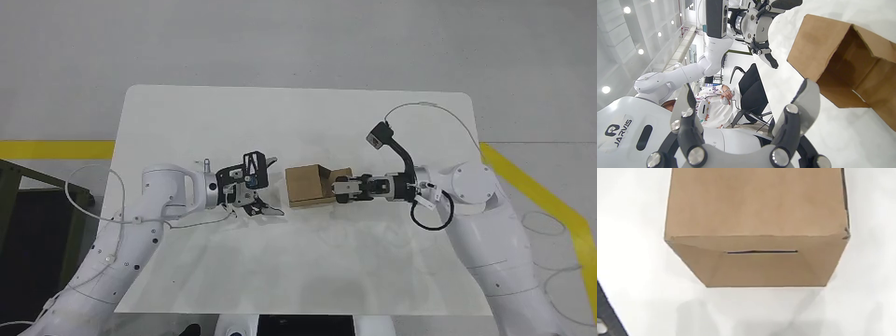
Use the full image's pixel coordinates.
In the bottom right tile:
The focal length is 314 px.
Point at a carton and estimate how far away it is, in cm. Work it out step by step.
Pixel: (758, 178)
Edges: (671, 175), (844, 175)
Apparent size = 844 - 671 = 173 px
True size ≈ 8.0 cm
Depth = focal length · true size / apparent size = 314 · 8.0 / 173 = 14.5 cm
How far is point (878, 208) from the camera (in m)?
0.23
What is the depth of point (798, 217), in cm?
13.5
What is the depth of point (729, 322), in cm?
19.8
